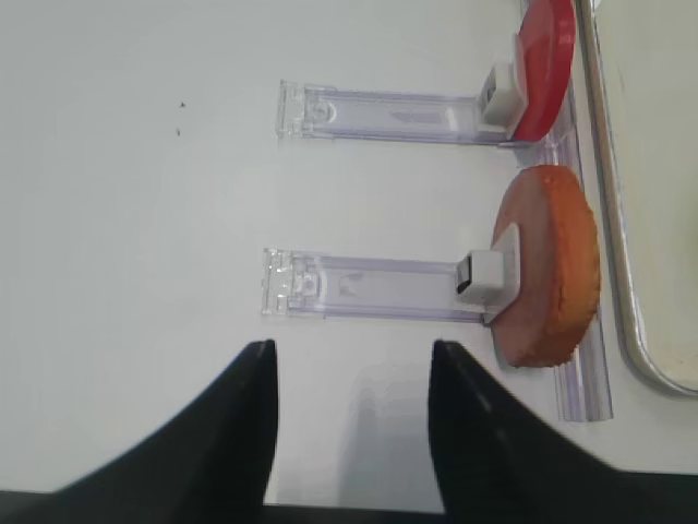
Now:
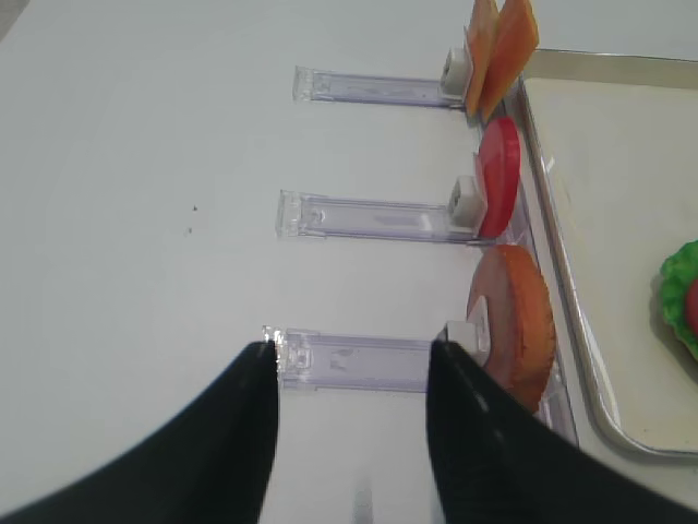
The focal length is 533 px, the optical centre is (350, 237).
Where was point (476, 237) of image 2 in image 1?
[509, 138]
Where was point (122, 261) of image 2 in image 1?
[104, 170]
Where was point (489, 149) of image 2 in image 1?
[534, 28]
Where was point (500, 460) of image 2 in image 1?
on the gripper
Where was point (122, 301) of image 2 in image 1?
[108, 217]
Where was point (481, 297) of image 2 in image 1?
[513, 225]
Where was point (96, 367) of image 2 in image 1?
[85, 291]
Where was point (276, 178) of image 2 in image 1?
[275, 65]
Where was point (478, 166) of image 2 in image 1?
[518, 49]
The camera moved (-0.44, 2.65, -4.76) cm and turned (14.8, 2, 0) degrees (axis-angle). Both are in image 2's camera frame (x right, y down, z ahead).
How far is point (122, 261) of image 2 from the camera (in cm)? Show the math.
Match in image 1: (104, 170)
Lens distortion: small
Corrected for the turn = (104, 170) rotated by (-14.8, -2, 0) degrees = (81, 309)
Disparity in y = 309 − 261 = 48 px
Pixels from centre = 309 − 237 = 72 px
Depth = (focal length × move down − pixels from centre × move ahead) ÷ disparity = (533 × 2.65 − 72 × (-4.76)) ÷ 48 = (1412.45 − (-342.72)) ÷ 48 = 1755.17 ÷ 48 = 36.6 cm
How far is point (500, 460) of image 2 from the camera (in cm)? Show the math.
Match in image 1: it moves with the camera, so can't triangulate
Depth by eye ≈ 7.3 cm
